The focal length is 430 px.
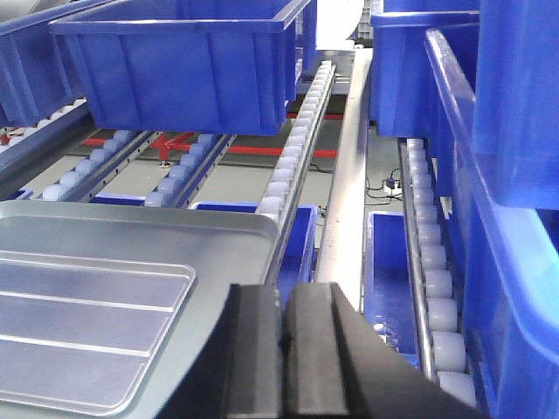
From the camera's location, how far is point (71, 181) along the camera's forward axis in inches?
24.55

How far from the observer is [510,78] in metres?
0.225

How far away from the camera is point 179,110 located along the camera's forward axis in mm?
695

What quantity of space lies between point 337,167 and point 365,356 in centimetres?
51.1

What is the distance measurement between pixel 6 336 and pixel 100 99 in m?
0.456

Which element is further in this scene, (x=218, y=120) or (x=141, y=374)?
(x=218, y=120)

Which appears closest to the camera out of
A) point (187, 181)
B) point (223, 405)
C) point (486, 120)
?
point (223, 405)

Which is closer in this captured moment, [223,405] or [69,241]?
[223,405]

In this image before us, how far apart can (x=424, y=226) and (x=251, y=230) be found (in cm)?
19.0

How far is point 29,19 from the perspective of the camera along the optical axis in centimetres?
67.8

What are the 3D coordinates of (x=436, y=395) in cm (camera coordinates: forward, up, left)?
(7.1, -3.3, -2.5)

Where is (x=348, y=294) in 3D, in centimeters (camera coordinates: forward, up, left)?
(36.2, -8.3, -5.7)

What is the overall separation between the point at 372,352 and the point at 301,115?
29.60 inches

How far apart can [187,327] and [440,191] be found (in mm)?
330

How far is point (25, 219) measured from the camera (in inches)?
20.29

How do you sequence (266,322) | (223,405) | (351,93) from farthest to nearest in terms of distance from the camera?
1. (351,93)
2. (266,322)
3. (223,405)

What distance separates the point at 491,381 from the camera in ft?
0.944

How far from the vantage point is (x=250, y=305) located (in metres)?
0.102

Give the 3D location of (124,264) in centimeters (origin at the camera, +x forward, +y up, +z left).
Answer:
(42.5, -6.8, 15.2)

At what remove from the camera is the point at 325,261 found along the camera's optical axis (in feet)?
1.316

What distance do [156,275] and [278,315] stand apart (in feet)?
1.118

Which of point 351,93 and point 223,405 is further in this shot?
point 351,93

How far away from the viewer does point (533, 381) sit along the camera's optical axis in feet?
0.730
